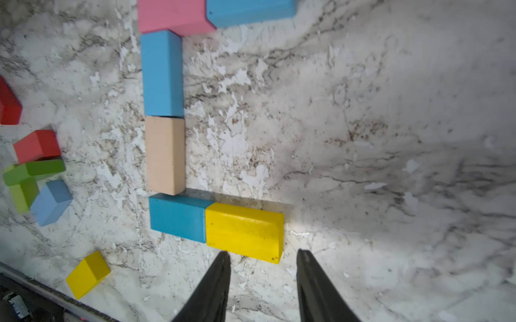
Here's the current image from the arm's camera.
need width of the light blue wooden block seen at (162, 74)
31 mm.

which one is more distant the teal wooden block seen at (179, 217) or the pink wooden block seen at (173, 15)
The teal wooden block.

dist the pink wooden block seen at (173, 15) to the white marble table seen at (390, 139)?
163 mm.

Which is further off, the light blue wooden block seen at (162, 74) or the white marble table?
The light blue wooden block.

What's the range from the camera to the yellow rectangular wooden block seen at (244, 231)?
132 mm.

